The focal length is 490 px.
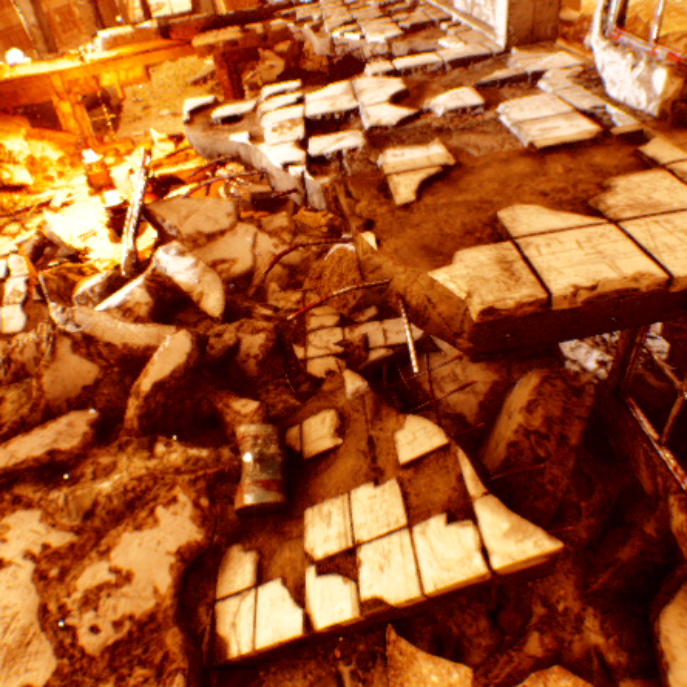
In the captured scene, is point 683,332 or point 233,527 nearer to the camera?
point 683,332

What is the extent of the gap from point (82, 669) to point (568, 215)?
17.0 ft

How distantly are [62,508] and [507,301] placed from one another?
4.97 m

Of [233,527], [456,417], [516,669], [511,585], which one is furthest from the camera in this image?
[456,417]

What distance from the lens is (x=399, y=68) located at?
5718 mm

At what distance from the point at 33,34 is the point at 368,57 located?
11660 millimetres

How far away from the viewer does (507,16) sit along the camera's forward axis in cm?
544

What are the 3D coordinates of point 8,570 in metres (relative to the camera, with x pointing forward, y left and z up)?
(4.60, 3.15, -2.12)

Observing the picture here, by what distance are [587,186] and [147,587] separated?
5.05m

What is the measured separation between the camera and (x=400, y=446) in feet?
15.7

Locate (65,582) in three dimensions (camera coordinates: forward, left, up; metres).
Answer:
(4.56, 2.57, -2.20)

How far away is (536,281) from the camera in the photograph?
8.23 ft

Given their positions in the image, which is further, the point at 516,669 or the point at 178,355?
the point at 178,355

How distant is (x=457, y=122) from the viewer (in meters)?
4.42

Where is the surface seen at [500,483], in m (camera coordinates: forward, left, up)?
(4.76, -1.45, -1.29)

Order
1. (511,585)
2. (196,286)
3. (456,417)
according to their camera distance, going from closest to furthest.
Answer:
1. (511,585)
2. (456,417)
3. (196,286)

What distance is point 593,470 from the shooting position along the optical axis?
209 inches

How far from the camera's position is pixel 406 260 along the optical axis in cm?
295

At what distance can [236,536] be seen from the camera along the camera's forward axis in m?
5.41

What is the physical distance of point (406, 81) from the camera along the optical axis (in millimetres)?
5651

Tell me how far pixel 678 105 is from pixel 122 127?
18.5 metres

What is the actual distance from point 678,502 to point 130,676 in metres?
4.80
